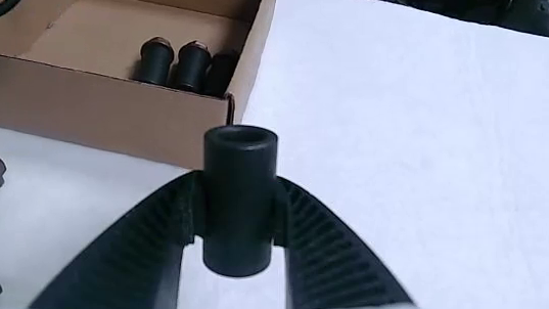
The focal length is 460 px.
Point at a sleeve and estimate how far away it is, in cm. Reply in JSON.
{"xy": [239, 164], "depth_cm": 11.9}
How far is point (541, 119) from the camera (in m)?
0.315
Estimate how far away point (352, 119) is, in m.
0.295
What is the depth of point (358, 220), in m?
0.237
